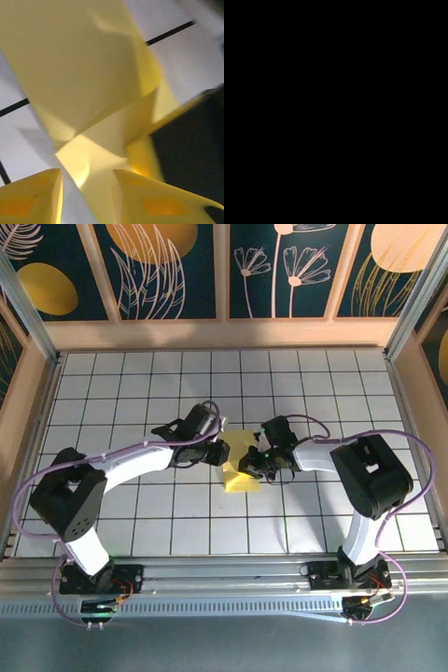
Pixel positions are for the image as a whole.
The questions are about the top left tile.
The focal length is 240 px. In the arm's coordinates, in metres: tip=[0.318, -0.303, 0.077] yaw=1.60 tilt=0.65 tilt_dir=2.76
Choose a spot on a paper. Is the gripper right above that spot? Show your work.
Paper: pixel (66, 48)
Where the gripper would land: (55, 157)
Error right in the picture ~ 0.007 m
Error up in the picture ~ 0.074 m
Picture right, in the arm's axes = (cos(yaw), sin(yaw)) = (cos(1.60), sin(1.60)) = (-0.029, 1.000)
Picture up, in the arm's axes = (-sin(yaw), cos(yaw)) = (-1.000, -0.029)
Move = error right * picture right + error up * picture up = 0.007 * (-0.029, 1.000) + 0.074 * (-1.000, -0.029) = (-0.074, 0.005) m
New position = tip + move = (0.318, -0.303) + (-0.074, 0.005) = (0.244, -0.298) m
Length of the move = sqrt((-0.074)**2 + 0.005**2) = 0.074 m
Lined up (within 0.02 m)? 0.074 >= 0.02, so no
